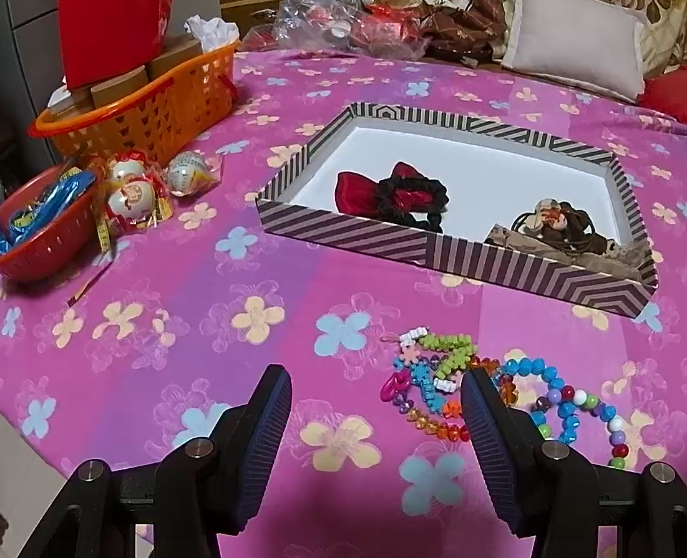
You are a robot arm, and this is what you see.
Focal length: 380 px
(1) Does pixel (565, 254) sit beyond the 10cm mark from the camera?
Solution: yep
(2) If you measured straight from pixel (329, 483) to pixel (535, 25) with a ruler, what would you get (cm)?
Solution: Straight line: 109.9cm.
(3) From the camera, how far is pixel (499, 27) (cm)?
Solution: Looks like 78.3cm.
(4) I'd like the distance from the camera to pixel (246, 557). [cm]
Solution: Looks like 15.7cm.
(5) Find the depth of pixel (535, 25). [cm]
Solution: Its depth is about 76.4cm.
(6) Measure pixel (499, 27) to pixel (246, 557), straight line. [cm]
Solution: My estimate is 110.9cm.
(7) Distance of pixel (311, 493) relative to pixel (565, 254) (cm)?
Solution: About 24.2cm.
